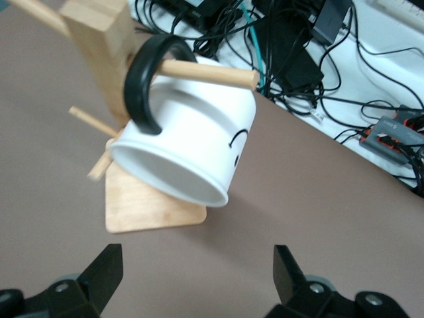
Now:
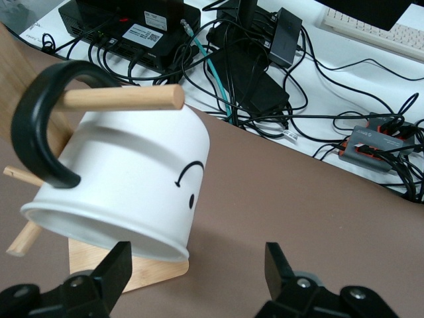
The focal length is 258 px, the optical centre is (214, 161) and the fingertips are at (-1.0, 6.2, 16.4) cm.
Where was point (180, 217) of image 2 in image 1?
[227, 171]
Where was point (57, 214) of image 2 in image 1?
[137, 154]
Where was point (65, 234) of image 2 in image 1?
[128, 170]
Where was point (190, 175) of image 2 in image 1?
[239, 140]
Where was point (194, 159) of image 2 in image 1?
[243, 128]
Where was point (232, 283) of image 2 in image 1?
[241, 237]
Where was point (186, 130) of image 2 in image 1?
[241, 103]
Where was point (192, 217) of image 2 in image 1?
[233, 173]
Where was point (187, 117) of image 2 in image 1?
[243, 91]
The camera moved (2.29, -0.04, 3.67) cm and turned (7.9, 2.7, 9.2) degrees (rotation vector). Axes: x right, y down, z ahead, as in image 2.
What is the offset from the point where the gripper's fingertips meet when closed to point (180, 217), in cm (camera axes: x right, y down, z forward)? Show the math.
Same point in image 1: (227, 171)
Lens distortion: small
With the camera's turn undone = (227, 171) rotated by (-7.9, -2.7, -9.2) degrees = (219, 206)
Disparity in x = 219 - 180 = 39 px
Pixels from centre = 219 - 214 = 5 px
Depth = (focal length * move right - pixels from centre * move ahead) / disparity = (258 * 2.29 - 5 * 3.67) / 39 = (590.82 - 18.35) / 39 = 572.47 / 39 = 14.7 cm
Right of the camera = (x - centre x) * depth / focal length = (180 - 214) * 14.7 / 258 = -1.9 cm
Down from the camera = (y - centre y) * depth / focal length = (217 - 161) * 14.7 / 258 = 3.2 cm
From the fingertips = (right, down, depth) - fingertips = (-1.9, 3.2, 14.7) - (-1.0, 6.2, 16.4) = (-0.9, -3.0, -1.7) cm
Between the fingers? no
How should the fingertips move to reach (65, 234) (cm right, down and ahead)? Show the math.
Same point in image 1: (128, 170)
Lens distortion: small
With the camera's turn undone = (128, 170) rotated by (-7.9, -2.7, -9.2) degrees = (118, 222)
Disparity in x = 118 - 65 = 53 px
Pixels from centre = 118 - 214 = -96 px
Depth = (focal length * move right - pixels from centre * move ahead) / disparity = (258 * 2.29 - (-96) * 3.67) / 53 = (590.82 - (-352.32)) / 53 = 943.14 / 53 = 17.8 cm
Right of the camera = (x - centre x) * depth / focal length = (65 - 214) * 17.8 / 258 = -10.3 cm
Down from the camera = (y - centre y) * depth / focal length = (234 - 161) * 17.8 / 258 = 5.0 cm
From the fingertips = (right, down, depth) - fingertips = (-10.3, 5.0, 17.8) - (-1.0, 6.2, 16.4) = (-9.3, -1.2, 1.4) cm
Between the fingers? no
